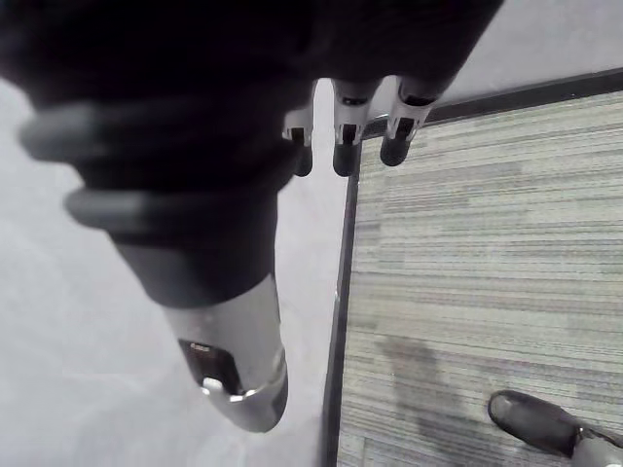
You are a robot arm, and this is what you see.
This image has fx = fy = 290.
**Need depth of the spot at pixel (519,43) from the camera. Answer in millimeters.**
501

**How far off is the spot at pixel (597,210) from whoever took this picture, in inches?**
19.2

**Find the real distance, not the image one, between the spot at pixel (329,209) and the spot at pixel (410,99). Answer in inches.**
19.0

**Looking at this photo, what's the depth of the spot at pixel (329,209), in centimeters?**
60.3

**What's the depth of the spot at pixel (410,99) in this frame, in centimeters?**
12.1

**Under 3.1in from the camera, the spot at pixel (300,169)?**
No

